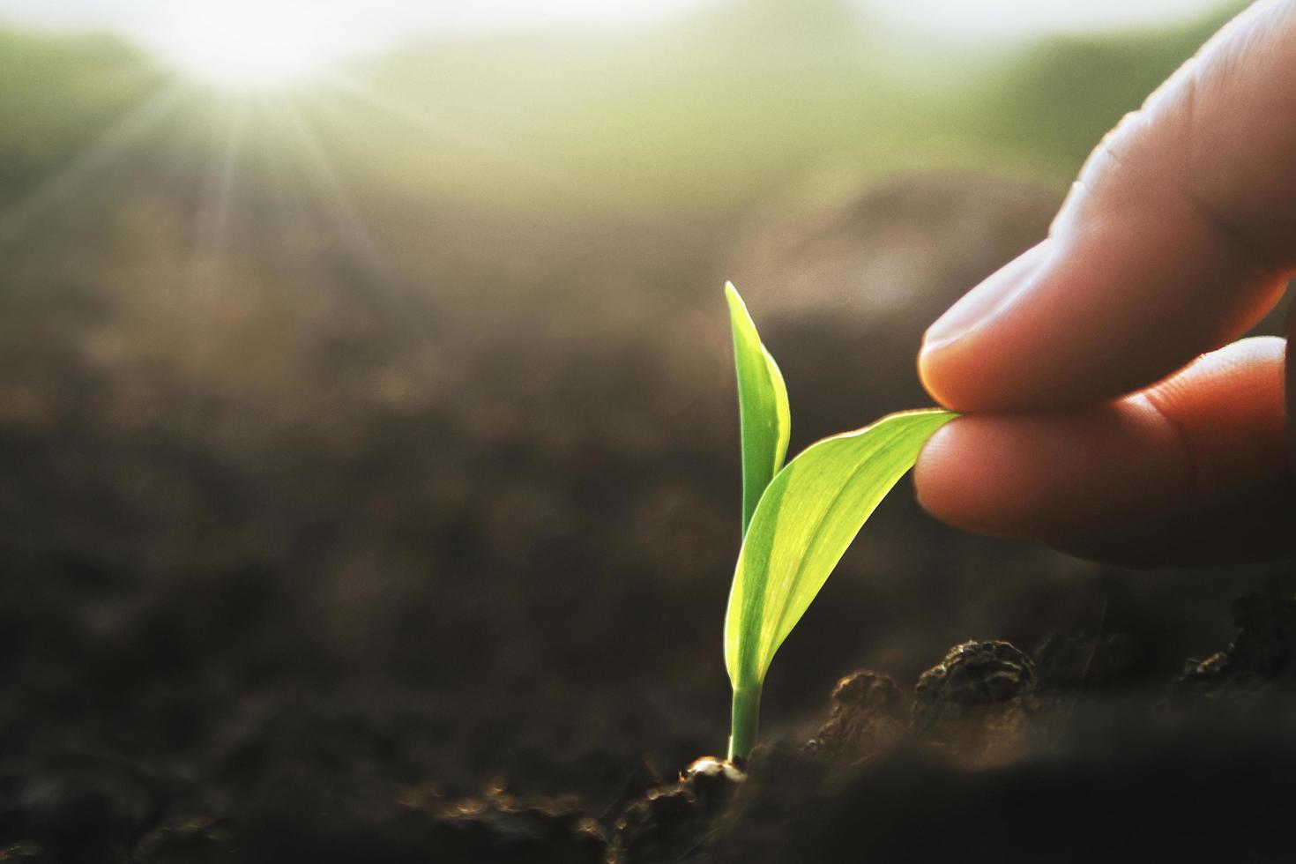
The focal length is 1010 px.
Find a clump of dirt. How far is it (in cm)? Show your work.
Pixel: (976, 700)
Edges: (918, 737), (1033, 662)
Span in pixels = √((1033 − 918)² + (737 − 662)²) = 137 px
Physical span ≈ 1.1 cm
Depth = focal length × physical span / span in pixels = 1010 × 1.1 / 137 = 8.1 cm
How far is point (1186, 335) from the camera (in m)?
0.084
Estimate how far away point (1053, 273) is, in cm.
8.4
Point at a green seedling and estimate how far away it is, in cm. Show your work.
Pixel: (794, 513)
Edges: (736, 292), (741, 758)
Span in pixels = √((741 − 736)² + (758 − 292)²) = 466 px
Physical span ≈ 3.8 cm
Depth = focal length × physical span / span in pixels = 1010 × 3.8 / 466 = 8.2 cm
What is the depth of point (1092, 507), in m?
0.093
